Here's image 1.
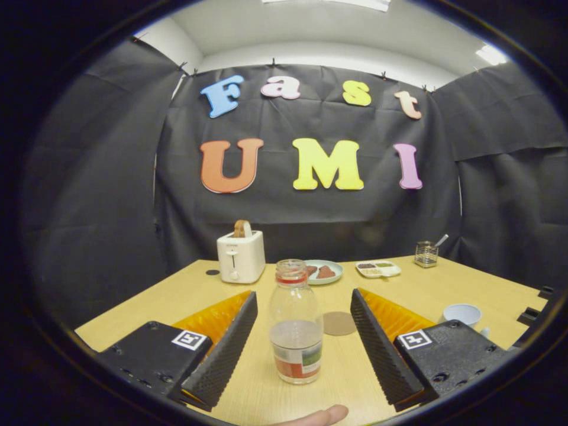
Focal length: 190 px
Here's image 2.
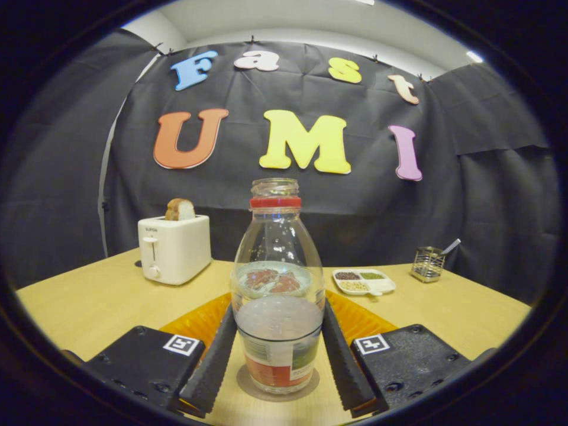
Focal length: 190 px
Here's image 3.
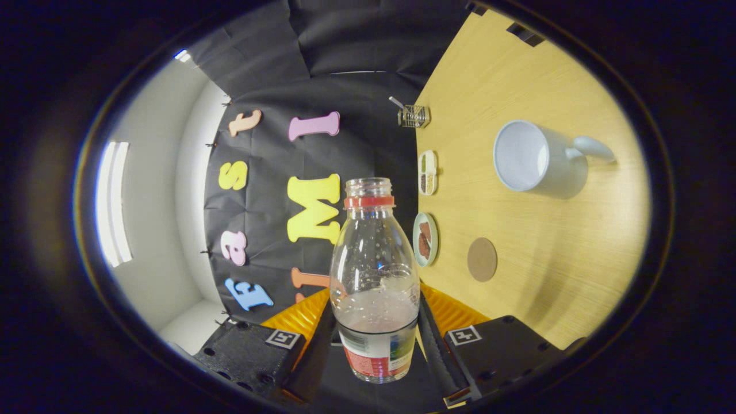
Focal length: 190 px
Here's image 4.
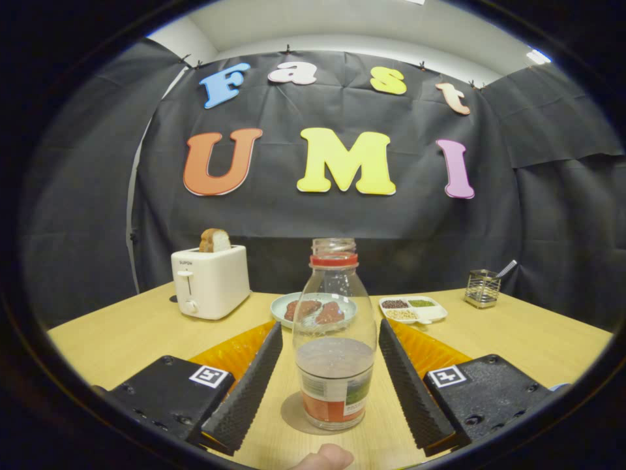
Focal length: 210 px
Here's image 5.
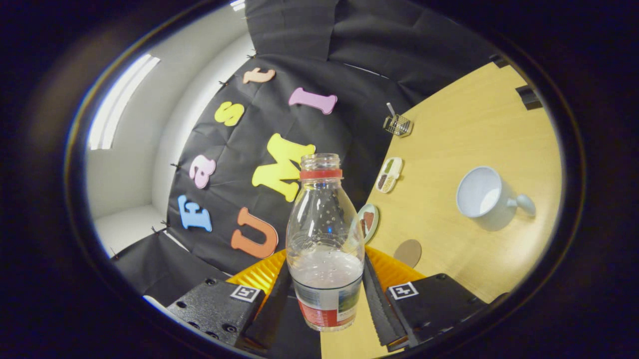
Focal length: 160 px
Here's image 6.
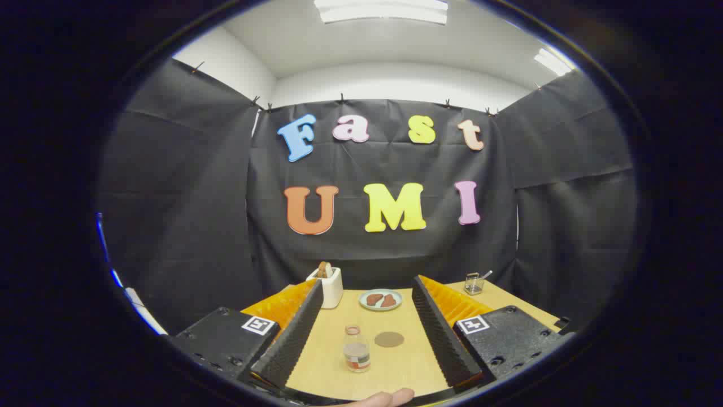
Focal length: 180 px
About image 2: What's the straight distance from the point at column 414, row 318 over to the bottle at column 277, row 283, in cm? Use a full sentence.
Measured point to point, the point at column 414, row 318 and the bottle at column 277, row 283 are 32.0 cm apart.
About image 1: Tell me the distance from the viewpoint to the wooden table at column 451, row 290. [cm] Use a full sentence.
The z-distance from the camera to the wooden table at column 451, row 290 is 33.4 cm.
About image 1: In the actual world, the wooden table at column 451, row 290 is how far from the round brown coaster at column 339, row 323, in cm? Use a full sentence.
From the wooden table at column 451, row 290 to the round brown coaster at column 339, row 323 it is 35.2 cm.
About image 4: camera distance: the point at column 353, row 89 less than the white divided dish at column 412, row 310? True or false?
False.
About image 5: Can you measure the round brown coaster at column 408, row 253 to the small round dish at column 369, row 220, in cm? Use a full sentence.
The vector from the round brown coaster at column 408, row 253 to the small round dish at column 369, row 220 has a length of 25.0 cm.
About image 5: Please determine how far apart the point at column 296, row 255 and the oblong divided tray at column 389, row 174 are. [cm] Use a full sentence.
The Euclidean distance from the point at column 296, row 255 to the oblong divided tray at column 389, row 174 measures 60.8 cm.
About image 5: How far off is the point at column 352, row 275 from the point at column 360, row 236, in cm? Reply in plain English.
Straight-line distance, the point at column 360, row 236 to the point at column 352, row 275: 3.1 cm.
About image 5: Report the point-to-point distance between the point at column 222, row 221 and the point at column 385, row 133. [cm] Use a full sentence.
The segment joining the point at column 222, row 221 and the point at column 385, row 133 has a length of 114.1 cm.
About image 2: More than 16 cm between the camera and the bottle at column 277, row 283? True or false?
False.
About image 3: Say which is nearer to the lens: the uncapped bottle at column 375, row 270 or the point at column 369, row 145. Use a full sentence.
Checking the uncapped bottle at column 375, row 270 against the point at column 369, row 145, the one with less depth is the uncapped bottle at column 375, row 270.
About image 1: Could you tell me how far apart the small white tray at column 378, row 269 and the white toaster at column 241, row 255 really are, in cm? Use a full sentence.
The distance of the small white tray at column 378, row 269 from the white toaster at column 241, row 255 is about 45.5 cm.
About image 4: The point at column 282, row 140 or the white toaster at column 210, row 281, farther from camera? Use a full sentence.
Of the point at column 282, row 140 and the white toaster at column 210, row 281, the more remote from the camera is the point at column 282, row 140.
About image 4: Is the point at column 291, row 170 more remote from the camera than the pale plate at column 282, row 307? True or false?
True.
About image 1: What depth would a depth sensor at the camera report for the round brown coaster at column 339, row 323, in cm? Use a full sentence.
From the lens, the round brown coaster at column 339, row 323 is about 29.8 cm away.
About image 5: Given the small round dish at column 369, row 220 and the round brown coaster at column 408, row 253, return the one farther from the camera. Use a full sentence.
Ranking the small round dish at column 369, row 220 and the round brown coaster at column 408, row 253 by depth, the farther comes out as the small round dish.
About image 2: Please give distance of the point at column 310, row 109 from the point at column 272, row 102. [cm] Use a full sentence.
The direct distance between the point at column 310, row 109 and the point at column 272, row 102 works out to 15.3 cm.
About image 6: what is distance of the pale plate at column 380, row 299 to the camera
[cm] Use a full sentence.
In camera coordinates, the pale plate at column 380, row 299 has a depth of 70.4 cm.
